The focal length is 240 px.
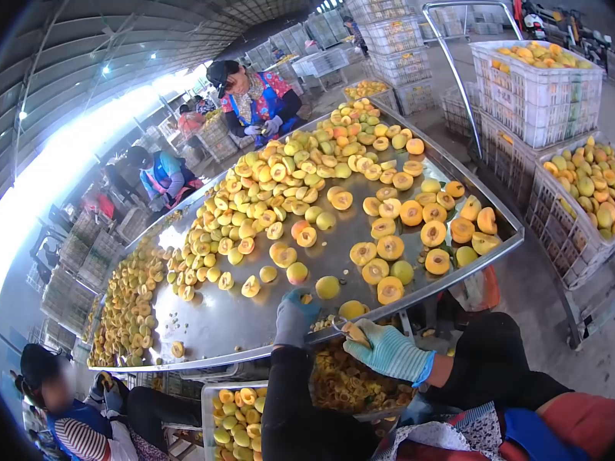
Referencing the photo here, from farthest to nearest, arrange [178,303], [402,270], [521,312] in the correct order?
[178,303] → [521,312] → [402,270]

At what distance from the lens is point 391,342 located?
1.013 ft

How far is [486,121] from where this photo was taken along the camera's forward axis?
0.65 metres

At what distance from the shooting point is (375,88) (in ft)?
5.31

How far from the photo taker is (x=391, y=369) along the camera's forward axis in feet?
0.94

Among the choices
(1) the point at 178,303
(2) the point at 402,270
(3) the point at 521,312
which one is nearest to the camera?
(2) the point at 402,270

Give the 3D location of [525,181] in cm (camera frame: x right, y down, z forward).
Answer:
(76.3, -17.0, 55.0)

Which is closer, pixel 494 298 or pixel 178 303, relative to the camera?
pixel 494 298

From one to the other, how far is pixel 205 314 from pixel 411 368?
0.67 m

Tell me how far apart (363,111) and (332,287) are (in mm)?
873

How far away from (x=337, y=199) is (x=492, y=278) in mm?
539

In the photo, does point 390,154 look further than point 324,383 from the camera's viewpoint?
Yes

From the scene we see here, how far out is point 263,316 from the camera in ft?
2.00

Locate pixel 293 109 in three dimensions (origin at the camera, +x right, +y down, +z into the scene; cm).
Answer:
(-10.3, -79.7, 141.6)

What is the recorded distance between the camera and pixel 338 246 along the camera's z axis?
636 mm

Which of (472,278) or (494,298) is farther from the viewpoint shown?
(472,278)

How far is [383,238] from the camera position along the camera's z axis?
53.5cm

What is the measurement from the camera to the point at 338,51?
255.2 centimetres

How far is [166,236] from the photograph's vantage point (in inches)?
54.65

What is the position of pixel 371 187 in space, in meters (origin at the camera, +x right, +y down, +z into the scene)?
(0.209, -0.142, 0.750)

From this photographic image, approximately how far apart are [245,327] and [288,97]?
1.35 m

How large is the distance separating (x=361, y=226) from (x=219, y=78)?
1114 mm

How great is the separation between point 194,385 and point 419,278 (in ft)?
3.86
